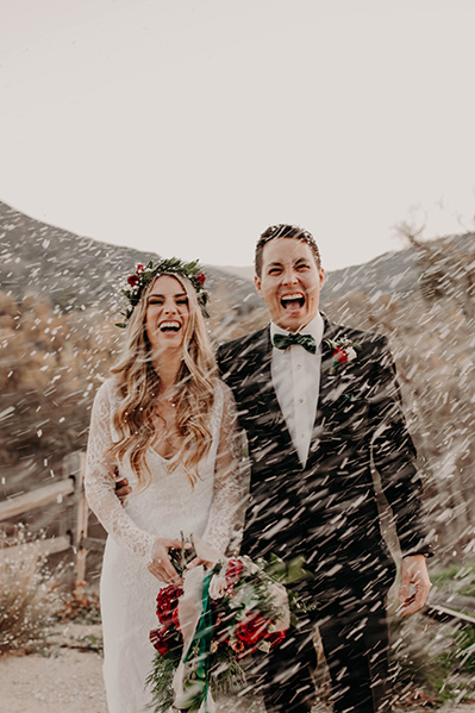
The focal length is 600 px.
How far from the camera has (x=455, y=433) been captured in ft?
16.7

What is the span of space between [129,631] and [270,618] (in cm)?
61

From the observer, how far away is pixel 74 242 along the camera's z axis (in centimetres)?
805

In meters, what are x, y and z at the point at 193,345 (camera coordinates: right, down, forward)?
(-0.16, -0.04, 2.19)

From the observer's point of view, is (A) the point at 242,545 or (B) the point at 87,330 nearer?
(A) the point at 242,545

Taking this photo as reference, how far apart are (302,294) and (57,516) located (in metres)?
4.50

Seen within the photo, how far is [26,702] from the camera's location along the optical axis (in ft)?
12.3

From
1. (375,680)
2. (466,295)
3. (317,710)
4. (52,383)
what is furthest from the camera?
(52,383)

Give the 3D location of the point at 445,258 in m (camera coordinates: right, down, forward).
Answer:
(1.88, -0.88, 5.43)

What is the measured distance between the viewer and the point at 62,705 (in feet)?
12.3

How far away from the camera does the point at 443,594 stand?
3.94 m

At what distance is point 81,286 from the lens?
23.3 ft

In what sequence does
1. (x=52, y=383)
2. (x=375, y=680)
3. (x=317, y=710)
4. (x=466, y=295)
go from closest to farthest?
1. (x=375, y=680)
2. (x=317, y=710)
3. (x=466, y=295)
4. (x=52, y=383)

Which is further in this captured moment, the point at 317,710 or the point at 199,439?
the point at 317,710

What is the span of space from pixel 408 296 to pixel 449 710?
336 centimetres

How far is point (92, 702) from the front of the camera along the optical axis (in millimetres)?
3809

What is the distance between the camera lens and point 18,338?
6424mm

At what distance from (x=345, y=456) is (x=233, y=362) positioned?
1.72ft

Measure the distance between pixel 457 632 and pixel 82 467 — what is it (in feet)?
11.2

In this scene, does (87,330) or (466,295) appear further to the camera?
(87,330)

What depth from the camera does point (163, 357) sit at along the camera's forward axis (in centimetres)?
217

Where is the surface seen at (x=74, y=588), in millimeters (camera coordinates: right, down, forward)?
(-1447, 2061, 5357)

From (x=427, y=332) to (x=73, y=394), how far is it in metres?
3.64
